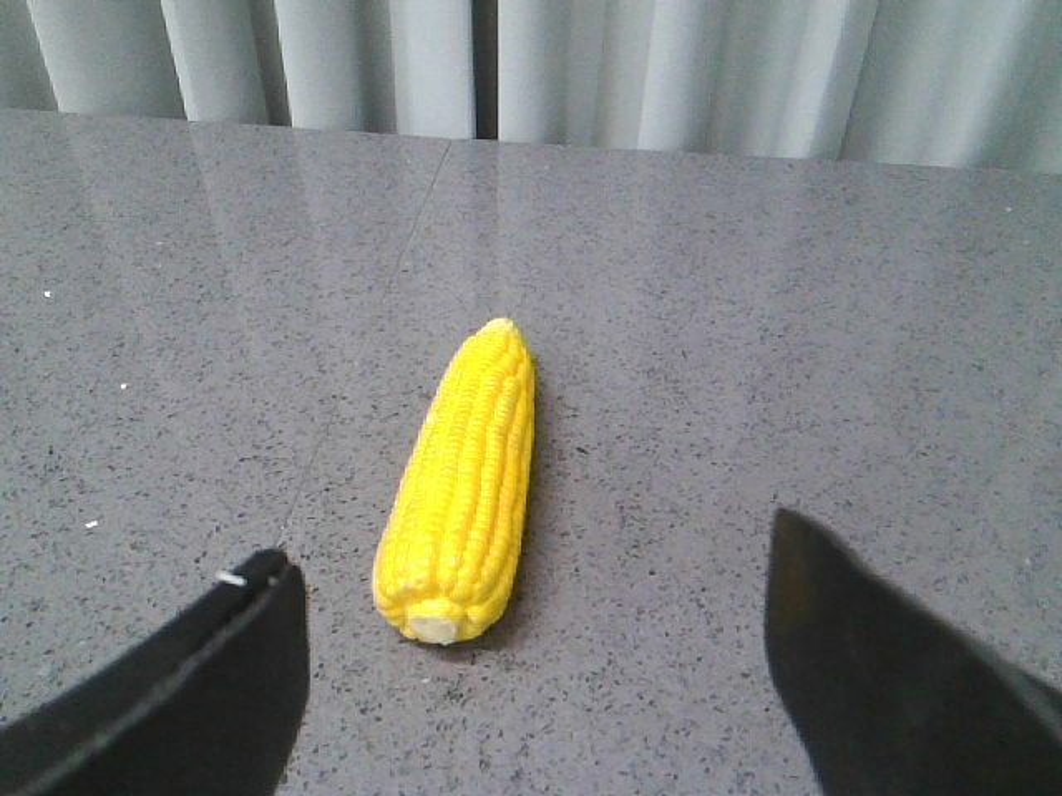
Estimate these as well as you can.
The corn has a width of 4.7 centimeters.
